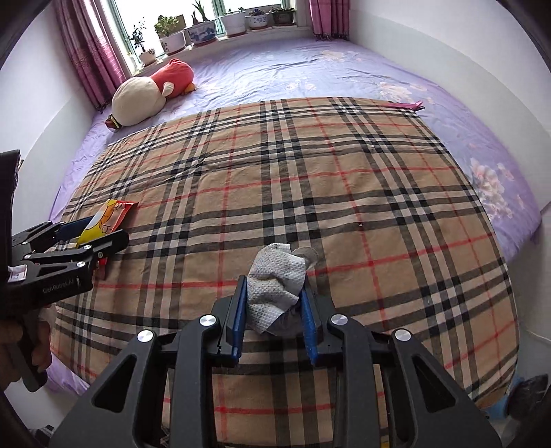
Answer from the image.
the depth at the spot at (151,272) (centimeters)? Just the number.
14.6

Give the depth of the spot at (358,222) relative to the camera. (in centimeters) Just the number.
14.6

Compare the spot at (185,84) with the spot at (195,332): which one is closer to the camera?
spot at (195,332)

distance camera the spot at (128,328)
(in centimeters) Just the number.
12.1

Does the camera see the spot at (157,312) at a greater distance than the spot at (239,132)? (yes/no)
no

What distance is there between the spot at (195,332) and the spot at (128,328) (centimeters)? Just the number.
10.4

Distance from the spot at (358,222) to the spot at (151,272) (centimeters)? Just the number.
16.4

